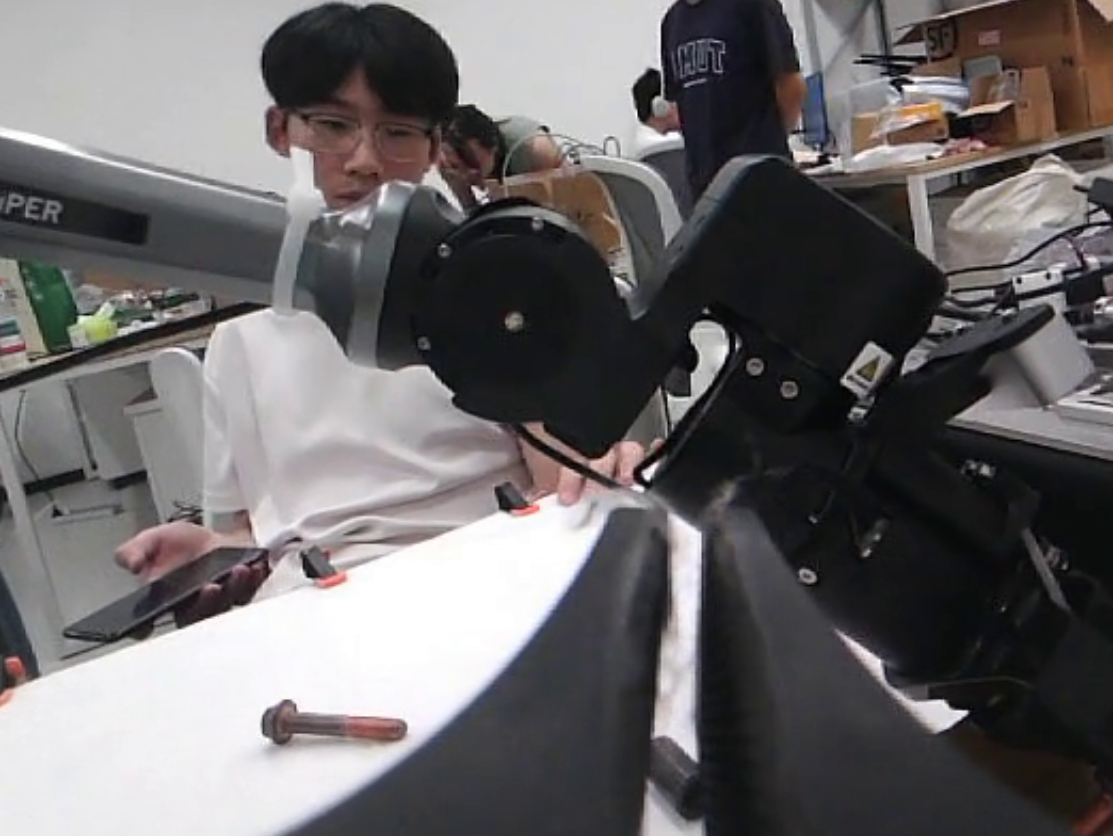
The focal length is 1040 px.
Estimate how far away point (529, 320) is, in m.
0.30
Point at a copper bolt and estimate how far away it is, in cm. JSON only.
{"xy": [280, 724], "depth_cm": 50.0}
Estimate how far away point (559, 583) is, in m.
0.62
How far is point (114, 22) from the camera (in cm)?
338.6
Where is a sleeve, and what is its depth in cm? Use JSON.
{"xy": [224, 495], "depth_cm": 95.1}
